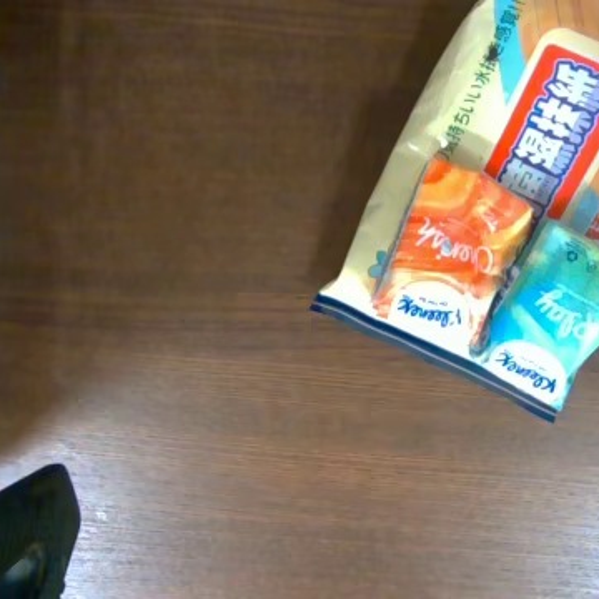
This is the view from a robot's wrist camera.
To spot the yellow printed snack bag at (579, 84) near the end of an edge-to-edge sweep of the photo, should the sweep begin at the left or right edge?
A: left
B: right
A: left
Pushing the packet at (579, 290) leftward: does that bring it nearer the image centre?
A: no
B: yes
B: yes
